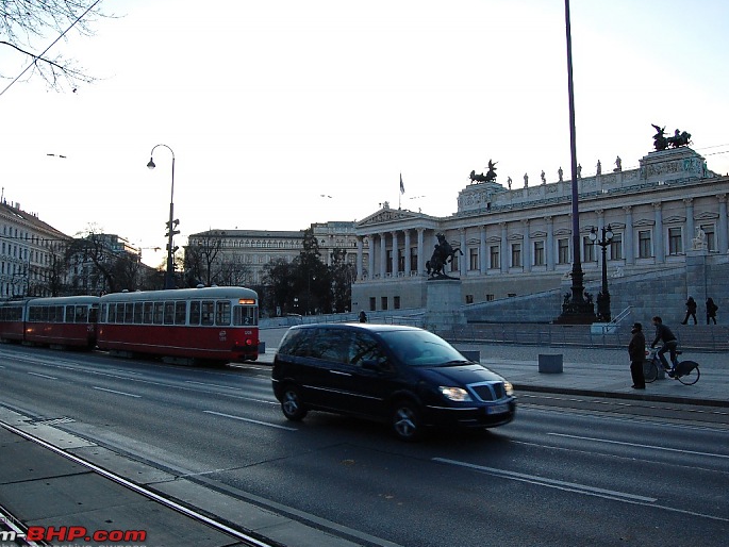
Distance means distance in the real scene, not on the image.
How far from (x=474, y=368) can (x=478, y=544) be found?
194 inches

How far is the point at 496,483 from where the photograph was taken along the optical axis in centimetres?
782

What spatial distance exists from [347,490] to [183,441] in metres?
4.00

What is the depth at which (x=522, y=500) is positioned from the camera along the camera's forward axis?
712 centimetres

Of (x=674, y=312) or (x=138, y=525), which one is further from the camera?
(x=674, y=312)

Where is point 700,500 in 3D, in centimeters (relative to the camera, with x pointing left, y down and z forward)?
(-373, 252, 707)

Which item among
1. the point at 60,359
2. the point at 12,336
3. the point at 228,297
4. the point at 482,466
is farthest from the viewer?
the point at 12,336

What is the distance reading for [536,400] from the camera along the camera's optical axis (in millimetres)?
15950

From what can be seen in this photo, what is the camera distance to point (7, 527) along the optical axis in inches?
229

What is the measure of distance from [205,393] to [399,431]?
26.8 ft

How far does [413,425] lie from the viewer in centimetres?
1009

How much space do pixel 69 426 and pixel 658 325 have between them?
14659 mm

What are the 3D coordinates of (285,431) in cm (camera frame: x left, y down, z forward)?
(138, 278, 1131)

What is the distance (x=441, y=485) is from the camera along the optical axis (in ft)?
25.3

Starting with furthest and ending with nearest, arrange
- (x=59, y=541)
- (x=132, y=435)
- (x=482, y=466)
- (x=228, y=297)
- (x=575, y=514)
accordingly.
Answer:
(x=228, y=297) > (x=132, y=435) > (x=482, y=466) > (x=575, y=514) > (x=59, y=541)

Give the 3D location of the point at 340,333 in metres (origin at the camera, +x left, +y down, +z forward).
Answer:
(0.44, 1.09, 11.63)

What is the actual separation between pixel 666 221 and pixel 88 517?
80.9m

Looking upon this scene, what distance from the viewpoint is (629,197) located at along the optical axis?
78.9 metres

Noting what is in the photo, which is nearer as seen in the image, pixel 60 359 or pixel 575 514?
pixel 575 514

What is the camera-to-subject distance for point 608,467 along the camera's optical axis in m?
8.62

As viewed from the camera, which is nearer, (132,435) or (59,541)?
(59,541)

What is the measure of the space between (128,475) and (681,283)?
50404 millimetres

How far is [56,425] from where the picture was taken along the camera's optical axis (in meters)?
11.9
